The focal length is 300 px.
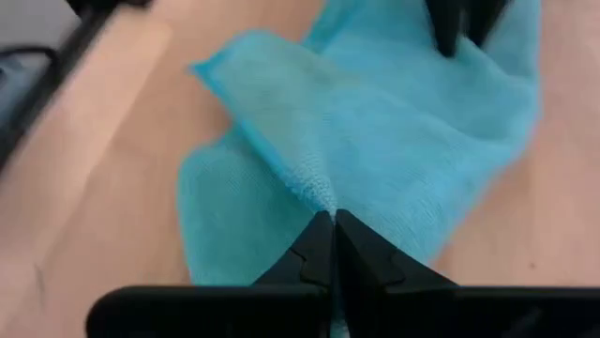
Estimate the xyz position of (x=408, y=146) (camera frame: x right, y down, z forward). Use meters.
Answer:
(0.057, -0.013, 0.163)

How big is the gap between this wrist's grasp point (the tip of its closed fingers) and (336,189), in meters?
0.040

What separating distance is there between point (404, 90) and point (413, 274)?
0.148 meters

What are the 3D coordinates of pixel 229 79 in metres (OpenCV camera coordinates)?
(-0.040, -0.051, 0.168)

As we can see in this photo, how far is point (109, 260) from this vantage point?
0.140 m

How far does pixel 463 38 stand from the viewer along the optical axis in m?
0.200

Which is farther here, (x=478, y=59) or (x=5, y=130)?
(x=478, y=59)

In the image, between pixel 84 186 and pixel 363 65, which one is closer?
pixel 84 186

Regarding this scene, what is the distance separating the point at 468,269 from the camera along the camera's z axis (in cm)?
14.8

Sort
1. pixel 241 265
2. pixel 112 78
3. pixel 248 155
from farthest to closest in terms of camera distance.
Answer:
1. pixel 112 78
2. pixel 248 155
3. pixel 241 265

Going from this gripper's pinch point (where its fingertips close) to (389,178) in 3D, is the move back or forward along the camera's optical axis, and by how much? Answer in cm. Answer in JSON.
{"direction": "forward", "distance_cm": 4.3}

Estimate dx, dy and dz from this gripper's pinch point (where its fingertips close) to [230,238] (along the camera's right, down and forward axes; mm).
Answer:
(-44, 14, 36)

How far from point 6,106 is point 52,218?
0.246ft

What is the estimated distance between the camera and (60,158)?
0.160 m

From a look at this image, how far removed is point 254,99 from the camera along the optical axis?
0.162m

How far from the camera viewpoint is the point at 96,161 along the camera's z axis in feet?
0.525

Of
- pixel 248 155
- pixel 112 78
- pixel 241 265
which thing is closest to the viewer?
pixel 241 265

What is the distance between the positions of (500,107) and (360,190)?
106 mm

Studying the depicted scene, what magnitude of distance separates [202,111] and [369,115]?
9.6 cm

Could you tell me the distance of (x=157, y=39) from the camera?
0.197 m

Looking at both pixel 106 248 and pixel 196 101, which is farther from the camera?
pixel 196 101

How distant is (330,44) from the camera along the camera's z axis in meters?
0.196

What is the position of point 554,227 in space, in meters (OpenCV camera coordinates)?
(0.135, 0.030, 0.160)

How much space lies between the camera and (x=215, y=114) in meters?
0.176

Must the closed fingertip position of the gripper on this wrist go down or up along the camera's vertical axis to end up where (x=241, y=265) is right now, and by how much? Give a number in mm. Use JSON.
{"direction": "down", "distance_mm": 25}

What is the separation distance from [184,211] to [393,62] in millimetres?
154

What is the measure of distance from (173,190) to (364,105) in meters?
0.114
